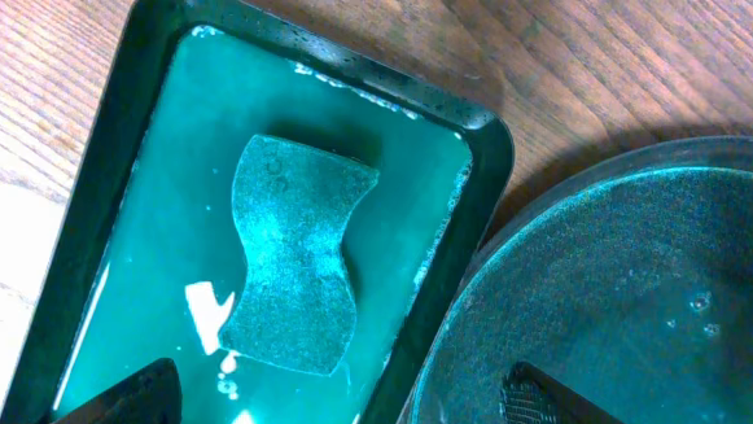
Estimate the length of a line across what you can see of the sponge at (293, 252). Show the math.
Actual size ≈ 11.5 cm
Endpoints: (275, 366), (310, 147)
Apparent size = √((310 − 275)² + (366 − 147)²) = 222 px
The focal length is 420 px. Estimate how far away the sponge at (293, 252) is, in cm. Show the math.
Distance = focal length × actual size / apparent size = 420 × 11.5 / 222 = 21.8 cm
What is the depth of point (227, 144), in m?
0.231
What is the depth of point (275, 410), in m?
0.256
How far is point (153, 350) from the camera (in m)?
0.244
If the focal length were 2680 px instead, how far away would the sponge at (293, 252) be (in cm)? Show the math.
Distance = focal length × actual size / apparent size = 2680 × 11.5 / 222 = 138.8 cm
